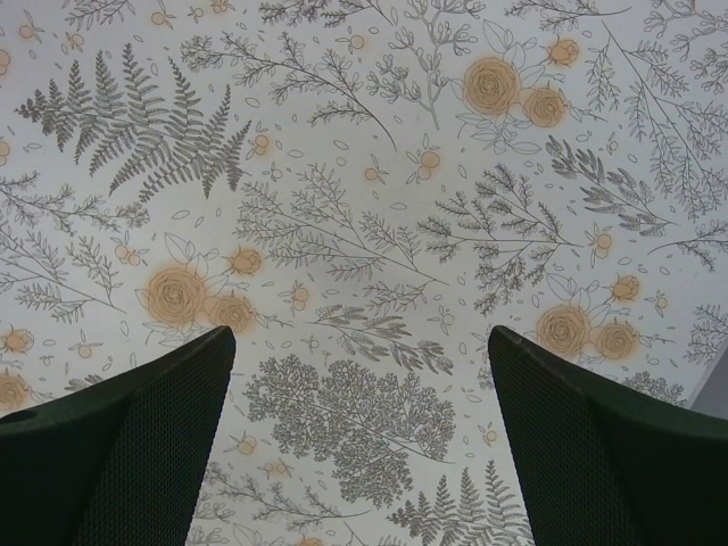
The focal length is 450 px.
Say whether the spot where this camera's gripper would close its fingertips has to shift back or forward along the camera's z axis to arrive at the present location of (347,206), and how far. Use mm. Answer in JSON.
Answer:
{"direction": "forward", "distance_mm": 164}

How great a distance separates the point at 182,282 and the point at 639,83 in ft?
1.152

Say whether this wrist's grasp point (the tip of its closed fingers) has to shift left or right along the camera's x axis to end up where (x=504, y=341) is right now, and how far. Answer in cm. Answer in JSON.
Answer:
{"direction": "right", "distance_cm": 4.3}

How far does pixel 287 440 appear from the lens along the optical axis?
0.327 meters

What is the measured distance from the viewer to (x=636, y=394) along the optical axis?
0.086 metres

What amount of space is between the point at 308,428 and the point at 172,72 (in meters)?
0.267

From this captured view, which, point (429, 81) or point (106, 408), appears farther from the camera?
point (429, 81)

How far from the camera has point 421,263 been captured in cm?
31.8

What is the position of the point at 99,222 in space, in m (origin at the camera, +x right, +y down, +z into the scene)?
(-0.185, -0.039, 0.309)

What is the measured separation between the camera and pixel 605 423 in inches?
3.02

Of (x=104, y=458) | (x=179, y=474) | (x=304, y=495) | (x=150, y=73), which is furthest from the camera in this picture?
(x=304, y=495)

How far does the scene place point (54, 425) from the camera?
0.068 m

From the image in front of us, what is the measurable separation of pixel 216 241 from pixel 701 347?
14.29 inches

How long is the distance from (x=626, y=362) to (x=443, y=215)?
0.175 metres

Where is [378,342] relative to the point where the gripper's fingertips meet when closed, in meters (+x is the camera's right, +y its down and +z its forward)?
(0.011, 0.027, 0.173)

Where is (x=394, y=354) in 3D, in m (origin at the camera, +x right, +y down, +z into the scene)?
(0.021, 0.055, 0.323)

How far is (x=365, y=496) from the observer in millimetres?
333

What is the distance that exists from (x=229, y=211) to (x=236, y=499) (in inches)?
8.38

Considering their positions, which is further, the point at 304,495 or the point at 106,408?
the point at 304,495

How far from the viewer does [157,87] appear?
30.2cm

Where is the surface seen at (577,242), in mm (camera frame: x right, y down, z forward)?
(153, -25, 320)

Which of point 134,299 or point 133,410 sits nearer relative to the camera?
point 133,410

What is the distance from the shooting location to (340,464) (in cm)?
33.0

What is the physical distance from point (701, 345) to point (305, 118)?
33.3cm

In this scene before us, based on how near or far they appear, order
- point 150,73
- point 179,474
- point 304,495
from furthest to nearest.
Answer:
1. point 304,495
2. point 150,73
3. point 179,474

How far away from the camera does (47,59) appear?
0.978 feet

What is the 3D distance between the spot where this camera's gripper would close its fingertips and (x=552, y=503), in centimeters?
7.3
